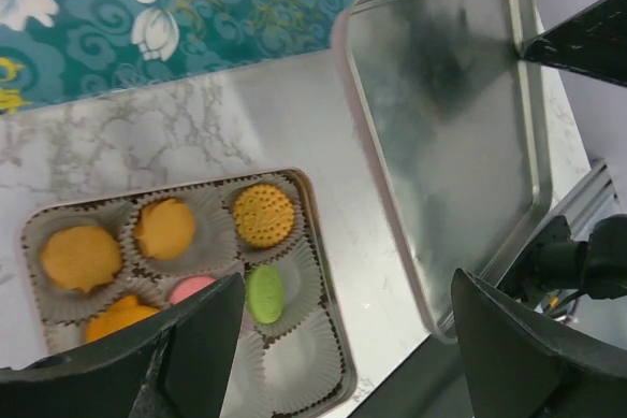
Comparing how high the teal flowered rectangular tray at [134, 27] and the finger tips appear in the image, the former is higher.
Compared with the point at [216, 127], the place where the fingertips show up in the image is lower.
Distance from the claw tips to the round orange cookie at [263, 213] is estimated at 7 in.
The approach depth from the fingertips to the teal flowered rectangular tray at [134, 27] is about 9 in.
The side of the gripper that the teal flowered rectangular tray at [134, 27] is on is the left.
